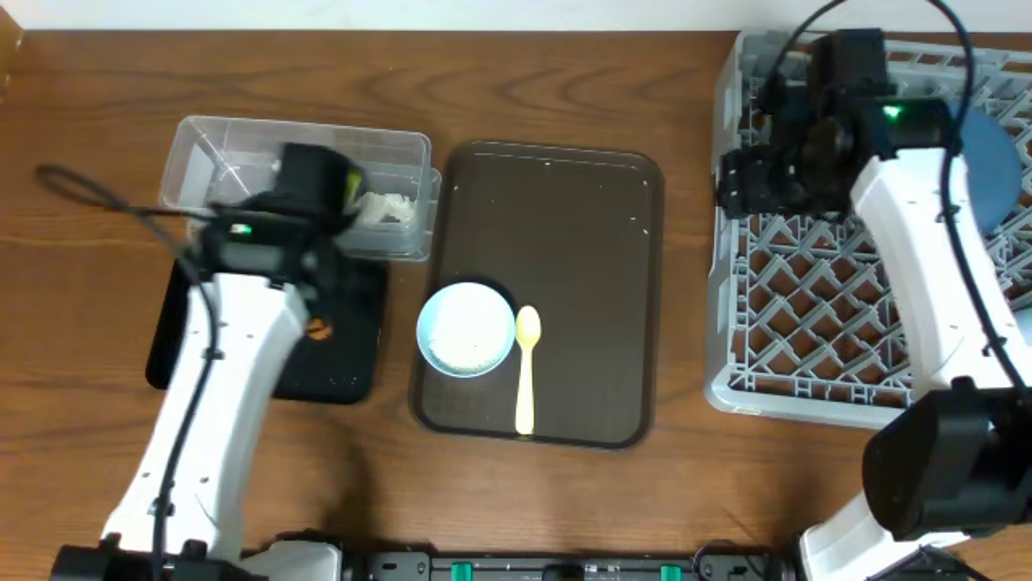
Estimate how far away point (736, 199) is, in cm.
72.8
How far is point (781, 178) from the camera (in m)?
0.685
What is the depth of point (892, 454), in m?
0.477
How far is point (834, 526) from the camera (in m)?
0.626
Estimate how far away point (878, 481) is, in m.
0.499
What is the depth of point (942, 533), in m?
0.507
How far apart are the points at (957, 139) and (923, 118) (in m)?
0.027
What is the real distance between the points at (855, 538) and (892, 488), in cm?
12.8
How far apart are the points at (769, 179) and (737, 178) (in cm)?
3.1
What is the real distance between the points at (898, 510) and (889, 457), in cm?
3.3
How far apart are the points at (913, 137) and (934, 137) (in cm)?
1.5
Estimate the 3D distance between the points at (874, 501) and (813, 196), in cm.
27.9
